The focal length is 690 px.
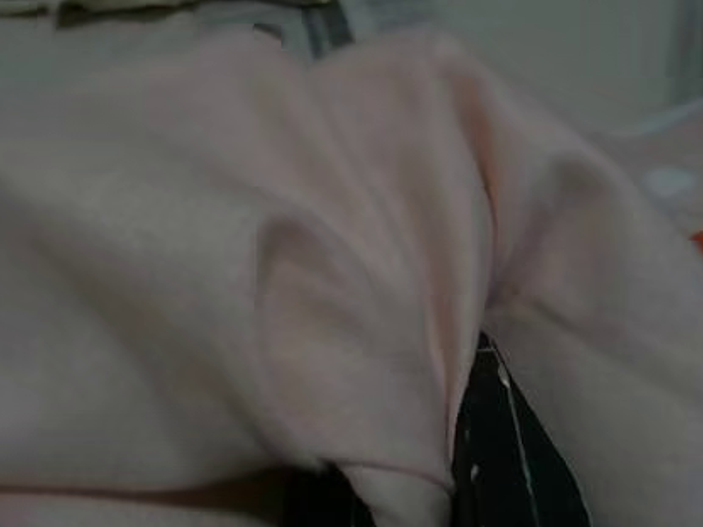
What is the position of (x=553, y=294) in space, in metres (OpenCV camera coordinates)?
(0.028, 0.004, 0.095)

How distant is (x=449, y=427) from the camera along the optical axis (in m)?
0.08

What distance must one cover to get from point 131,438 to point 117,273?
18mm

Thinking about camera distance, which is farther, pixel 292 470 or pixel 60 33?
pixel 60 33

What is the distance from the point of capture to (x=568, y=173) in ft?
0.29

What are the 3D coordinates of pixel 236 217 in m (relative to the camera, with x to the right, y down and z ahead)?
(-0.012, -0.005, 0.070)

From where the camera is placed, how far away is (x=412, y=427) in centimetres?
7.1

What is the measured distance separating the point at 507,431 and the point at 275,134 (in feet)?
0.17

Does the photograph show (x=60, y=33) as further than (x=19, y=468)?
Yes

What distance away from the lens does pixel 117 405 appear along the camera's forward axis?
2.98 inches

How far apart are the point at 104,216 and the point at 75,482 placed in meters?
0.03

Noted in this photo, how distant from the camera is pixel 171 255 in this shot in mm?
68

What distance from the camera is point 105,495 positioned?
77mm

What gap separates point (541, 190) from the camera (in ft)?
0.29

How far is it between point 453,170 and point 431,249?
11mm

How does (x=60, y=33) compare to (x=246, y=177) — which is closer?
(x=246, y=177)

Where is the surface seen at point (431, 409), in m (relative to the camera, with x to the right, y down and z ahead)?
(0.009, 0.016, 0.075)

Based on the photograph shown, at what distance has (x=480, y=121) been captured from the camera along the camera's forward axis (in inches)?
3.75

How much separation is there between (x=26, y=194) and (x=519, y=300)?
0.212 feet

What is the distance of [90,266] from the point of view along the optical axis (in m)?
0.07

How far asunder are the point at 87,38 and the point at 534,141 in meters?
0.66
